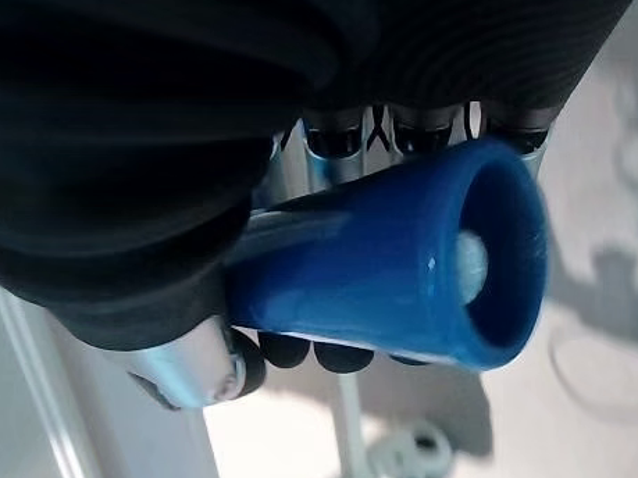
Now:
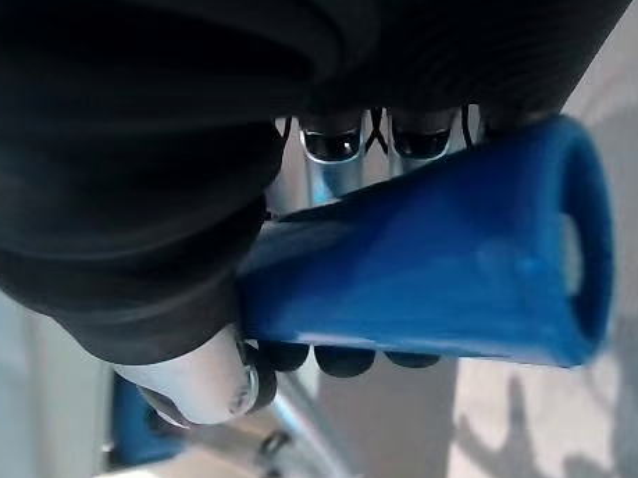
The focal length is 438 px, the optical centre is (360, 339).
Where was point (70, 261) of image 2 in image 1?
on the gripper
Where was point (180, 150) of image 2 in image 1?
on the gripper
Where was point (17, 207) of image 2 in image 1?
on the gripper
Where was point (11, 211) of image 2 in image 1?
on the gripper
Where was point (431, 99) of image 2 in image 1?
on the gripper
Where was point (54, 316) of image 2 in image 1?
on the gripper
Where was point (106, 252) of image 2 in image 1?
on the gripper
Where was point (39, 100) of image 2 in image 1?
on the gripper
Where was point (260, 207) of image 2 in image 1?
on the gripper
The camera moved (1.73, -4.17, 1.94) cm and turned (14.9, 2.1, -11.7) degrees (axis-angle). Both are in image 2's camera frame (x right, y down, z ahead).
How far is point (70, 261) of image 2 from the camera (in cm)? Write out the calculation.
Match in image 1: it moves with the camera, so can't triangulate
Depth ≈ 5.7 cm
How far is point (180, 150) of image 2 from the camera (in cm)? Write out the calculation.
Match in image 1: it moves with the camera, so can't triangulate
Depth ≈ 5.0 cm
